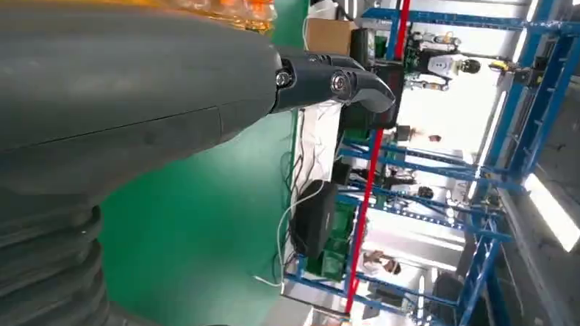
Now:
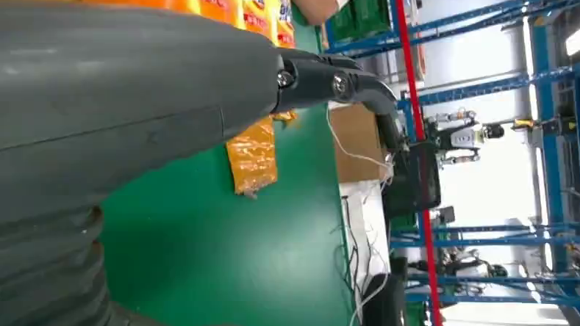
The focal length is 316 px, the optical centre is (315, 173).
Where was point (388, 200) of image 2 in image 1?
[348, 112]
